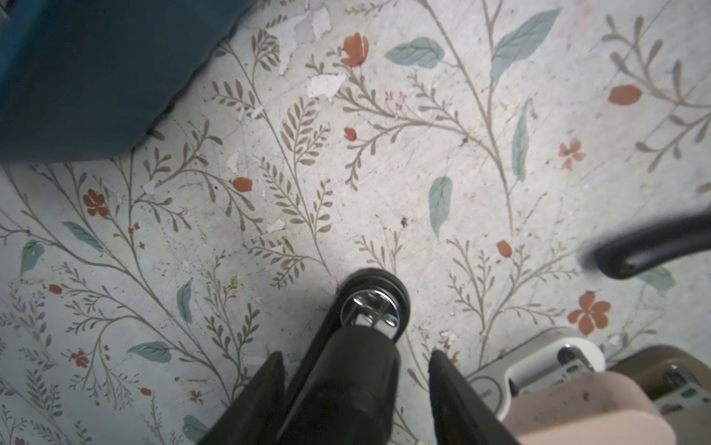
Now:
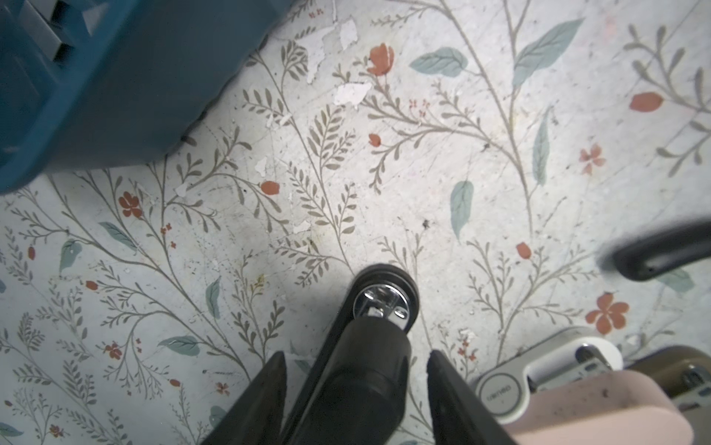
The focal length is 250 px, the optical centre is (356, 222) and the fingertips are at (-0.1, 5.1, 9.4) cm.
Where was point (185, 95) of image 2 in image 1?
[144, 83]
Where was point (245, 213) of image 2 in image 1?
[216, 211]
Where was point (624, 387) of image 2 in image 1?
[605, 389]
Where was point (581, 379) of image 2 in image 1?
[563, 382]
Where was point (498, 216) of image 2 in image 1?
[478, 213]
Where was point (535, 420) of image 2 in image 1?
[515, 425]
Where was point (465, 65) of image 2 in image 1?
[441, 56]
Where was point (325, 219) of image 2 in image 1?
[300, 217]
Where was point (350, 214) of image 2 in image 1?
[326, 211]
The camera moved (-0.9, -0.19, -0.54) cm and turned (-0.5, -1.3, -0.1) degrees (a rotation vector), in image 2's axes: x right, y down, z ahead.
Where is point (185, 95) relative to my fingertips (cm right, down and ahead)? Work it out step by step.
Same point in image 1: (144, 83)
Lens distortion: small
With the camera's turn undone = (144, 83) rotated by (0.5, 1.3, 0.1) degrees = (153, 82)
Shift in x = 153 - 185 = -32 px
Pixels from centre = 153 - 356 = -203 px
Depth = (focal length * move right - pixels from centre * move ahead) / shift = (250 * (-0.9) - (-203) * (-0.54)) / (-32) = (-225 - 109.62) / (-32) = -334.62 / (-32) = 10.5 cm
Right of the camera: about -7.2 cm
Down from the camera: about -5.0 cm
From the fingertips = (right, down, depth) - fingertips = (-7.2, -5.0, 10.5) - (-0.1, 5.1, 9.4) = (-7.1, -10.1, 1.1) cm
If I closed now, would that point be between the fingertips? no
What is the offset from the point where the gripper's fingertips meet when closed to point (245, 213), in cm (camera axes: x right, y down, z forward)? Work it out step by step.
Same point in image 1: (216, 211)
Lens distortion: small
With the camera's turn undone = (216, 211) rotated by (0.5, 1.3, 0.1) degrees = (223, 209)
Shift in x = 223 - 245 = -22 px
Pixels from centre = 223 - 356 = -133 px
Depth = (focal length * move right - pixels from centre * move ahead) / shift = (250 * (-0.9) - (-133) * (-0.54)) / (-22) = (-225 - 71.82) / (-22) = -296.82 / (-22) = 13.5 cm
Right of the camera = (x - centre x) * depth / focal length = (245 - 356) * 13.5 / 250 = -6.0 cm
Down from the camera = (y - centre y) * depth / focal length = (213 - 222) * 13.5 / 250 = -0.5 cm
From the fingertips = (right, down, depth) - fingertips = (-6.0, -0.5, 13.5) - (-0.1, 5.1, 9.4) = (-5.9, -5.6, 4.1) cm
If I closed now, would that point be between the fingertips? no
